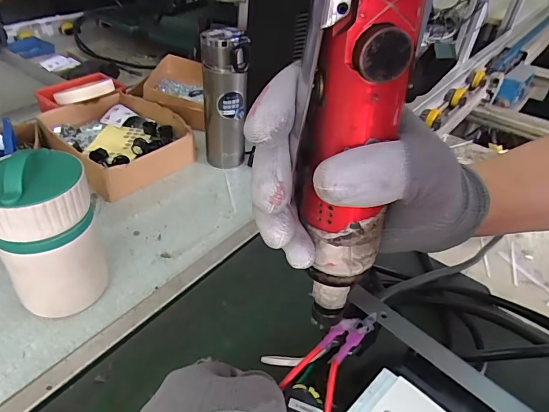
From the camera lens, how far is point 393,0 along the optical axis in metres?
0.134

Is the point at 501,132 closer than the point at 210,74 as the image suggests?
No

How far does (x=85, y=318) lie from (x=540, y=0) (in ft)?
9.073

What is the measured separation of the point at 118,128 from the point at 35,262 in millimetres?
395

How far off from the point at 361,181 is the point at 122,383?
12.00 inches

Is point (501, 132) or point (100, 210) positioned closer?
point (100, 210)

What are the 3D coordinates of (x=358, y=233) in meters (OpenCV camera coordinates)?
(0.038, 0.012, 0.183)

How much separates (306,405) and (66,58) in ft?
3.985

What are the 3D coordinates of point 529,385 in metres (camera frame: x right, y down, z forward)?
(0.234, 0.166, 0.388)

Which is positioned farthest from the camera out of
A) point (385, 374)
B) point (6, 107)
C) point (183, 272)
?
point (6, 107)

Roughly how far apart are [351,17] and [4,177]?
31.8cm

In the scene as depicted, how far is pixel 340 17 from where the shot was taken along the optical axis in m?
0.137

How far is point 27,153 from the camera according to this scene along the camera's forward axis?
1.121 ft

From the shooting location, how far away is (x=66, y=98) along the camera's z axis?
674 mm

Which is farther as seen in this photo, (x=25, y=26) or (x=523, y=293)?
(x=25, y=26)

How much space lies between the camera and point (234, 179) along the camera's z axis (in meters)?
0.638

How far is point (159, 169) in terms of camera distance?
61.0 centimetres

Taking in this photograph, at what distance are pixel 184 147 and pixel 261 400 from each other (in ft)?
1.632

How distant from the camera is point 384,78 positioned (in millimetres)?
142

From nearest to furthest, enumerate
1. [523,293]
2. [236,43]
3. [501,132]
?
[236,43]
[523,293]
[501,132]

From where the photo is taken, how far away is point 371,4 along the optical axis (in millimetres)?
133

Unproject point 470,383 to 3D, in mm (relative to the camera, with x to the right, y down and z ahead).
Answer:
(103, 94, 218)

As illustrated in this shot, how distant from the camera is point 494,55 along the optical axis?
1331 mm
